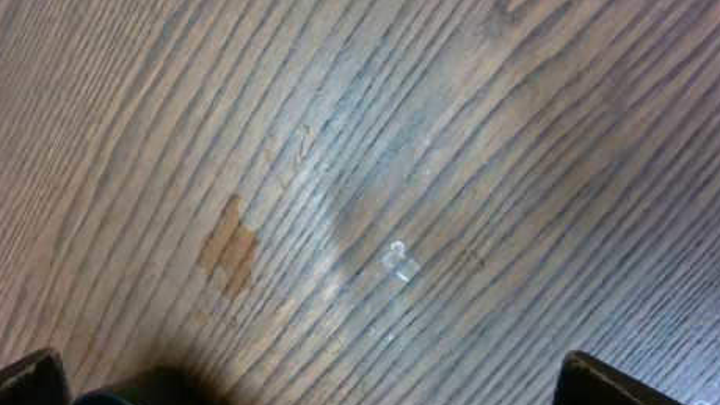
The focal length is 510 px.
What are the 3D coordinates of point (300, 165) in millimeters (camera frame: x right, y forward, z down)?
(-26, 221, -16)

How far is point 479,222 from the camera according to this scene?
0.686 ft

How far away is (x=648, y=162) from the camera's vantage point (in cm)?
19.6

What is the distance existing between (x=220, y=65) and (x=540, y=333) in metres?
0.176

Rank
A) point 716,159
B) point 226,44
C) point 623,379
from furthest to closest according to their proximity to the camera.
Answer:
1. point 226,44
2. point 716,159
3. point 623,379

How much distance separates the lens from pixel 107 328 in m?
0.250

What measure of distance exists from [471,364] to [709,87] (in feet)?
0.442

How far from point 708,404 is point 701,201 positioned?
0.246 ft

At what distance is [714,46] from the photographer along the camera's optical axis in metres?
0.188

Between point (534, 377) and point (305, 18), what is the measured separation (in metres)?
0.175

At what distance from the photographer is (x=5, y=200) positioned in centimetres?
25.3

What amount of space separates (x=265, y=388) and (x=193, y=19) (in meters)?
0.173

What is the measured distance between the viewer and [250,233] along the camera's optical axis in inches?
9.01

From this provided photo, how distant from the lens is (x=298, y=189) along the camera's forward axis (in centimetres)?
22.2

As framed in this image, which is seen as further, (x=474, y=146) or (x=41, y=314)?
(x=41, y=314)

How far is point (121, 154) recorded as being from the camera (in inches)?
9.34

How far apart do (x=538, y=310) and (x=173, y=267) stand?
0.163 meters

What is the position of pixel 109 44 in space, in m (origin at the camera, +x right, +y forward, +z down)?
(-0.121, 0.232, -0.076)

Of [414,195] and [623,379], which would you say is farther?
[414,195]

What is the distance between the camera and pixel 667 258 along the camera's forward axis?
19.8 centimetres

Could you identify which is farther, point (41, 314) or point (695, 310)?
point (41, 314)

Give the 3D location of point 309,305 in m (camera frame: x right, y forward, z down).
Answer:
(-0.023, 0.227, 0.046)

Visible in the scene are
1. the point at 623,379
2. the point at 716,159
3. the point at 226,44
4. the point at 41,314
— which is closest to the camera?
the point at 623,379
